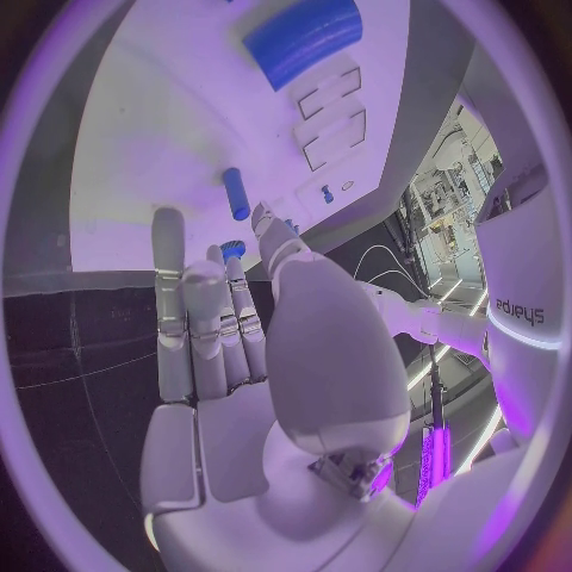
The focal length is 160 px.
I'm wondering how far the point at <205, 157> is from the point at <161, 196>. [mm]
53 mm
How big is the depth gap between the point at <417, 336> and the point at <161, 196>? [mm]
267 mm
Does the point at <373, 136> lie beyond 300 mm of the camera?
no
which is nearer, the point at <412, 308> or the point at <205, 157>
the point at <205, 157>
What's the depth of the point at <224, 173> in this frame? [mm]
131 mm
